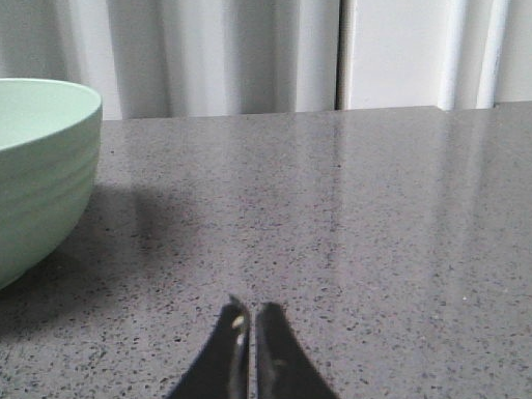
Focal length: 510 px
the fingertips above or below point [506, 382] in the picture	above
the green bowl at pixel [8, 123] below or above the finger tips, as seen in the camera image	above
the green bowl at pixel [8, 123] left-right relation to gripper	left
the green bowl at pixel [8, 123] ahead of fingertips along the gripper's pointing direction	27.0 cm
